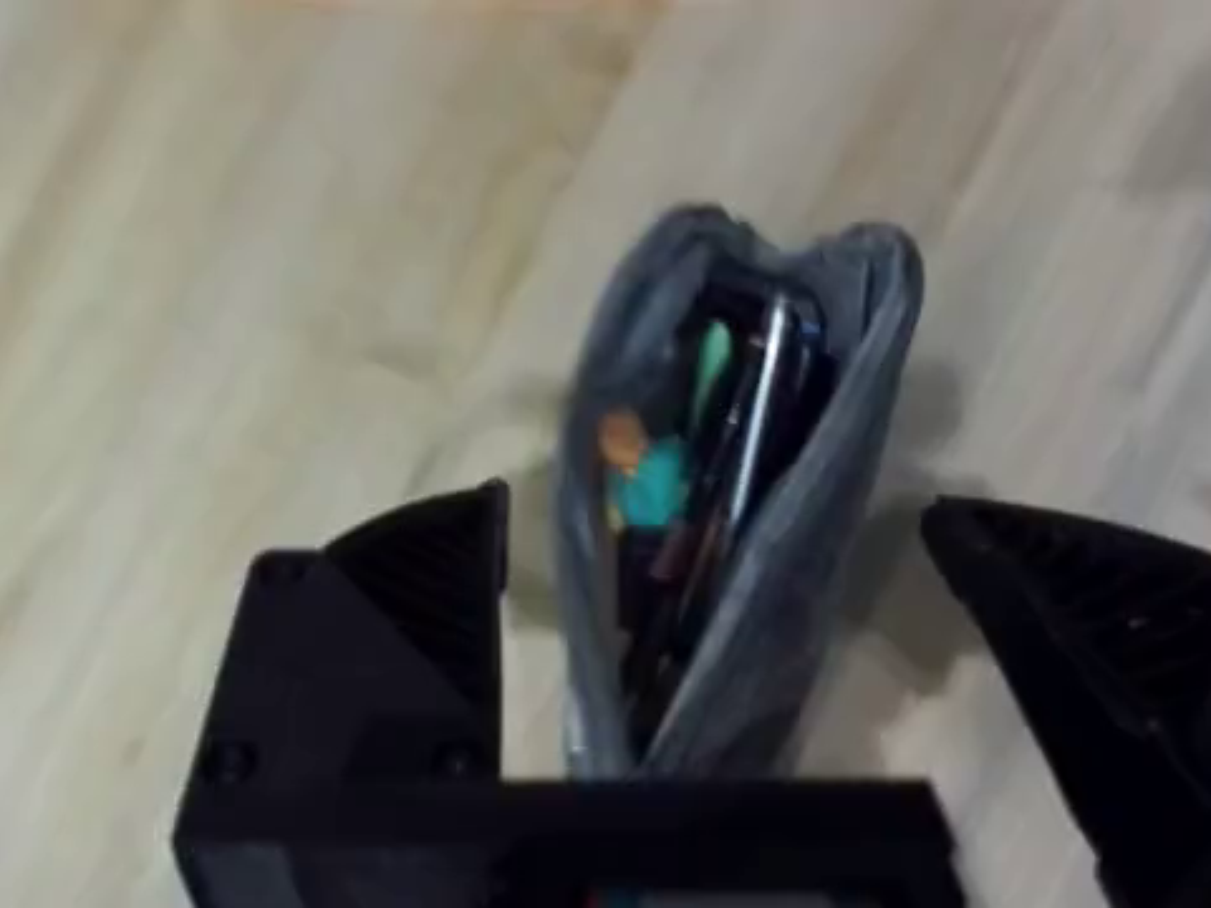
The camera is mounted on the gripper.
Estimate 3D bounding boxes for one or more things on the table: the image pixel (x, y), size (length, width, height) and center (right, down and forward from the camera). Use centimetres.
1. gray pencil case: [735, 712]; [18.9, 10.0, 9.4]; [3.5, 1.1, 32.6] cm

